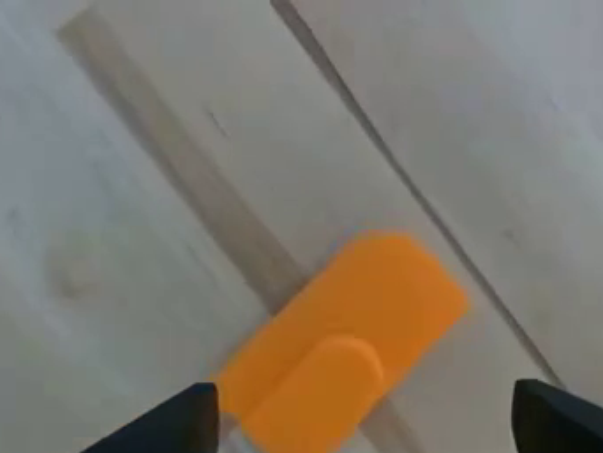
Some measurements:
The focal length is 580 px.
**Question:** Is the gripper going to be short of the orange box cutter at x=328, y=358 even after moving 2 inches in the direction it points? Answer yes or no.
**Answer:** no

